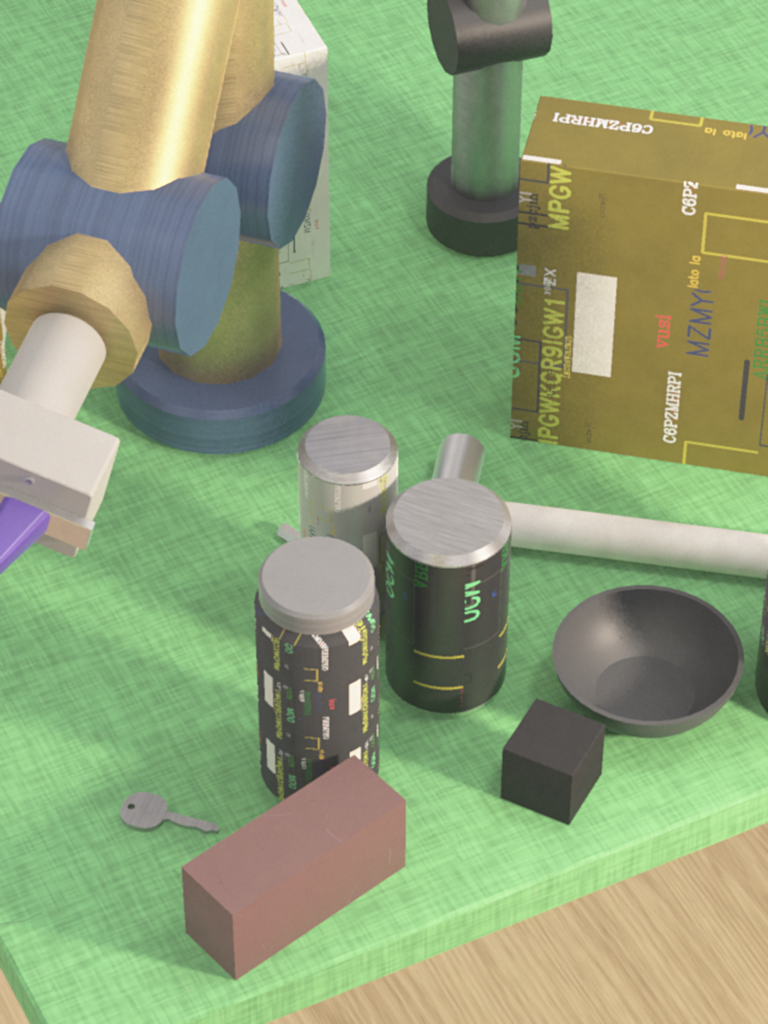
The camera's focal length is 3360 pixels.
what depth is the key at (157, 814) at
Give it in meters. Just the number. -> 1.76
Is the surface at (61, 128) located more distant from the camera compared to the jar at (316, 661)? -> yep
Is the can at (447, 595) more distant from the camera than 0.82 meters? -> yep
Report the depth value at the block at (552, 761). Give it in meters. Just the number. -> 1.74
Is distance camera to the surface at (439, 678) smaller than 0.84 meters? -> nope
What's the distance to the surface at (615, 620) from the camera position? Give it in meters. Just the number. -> 1.84
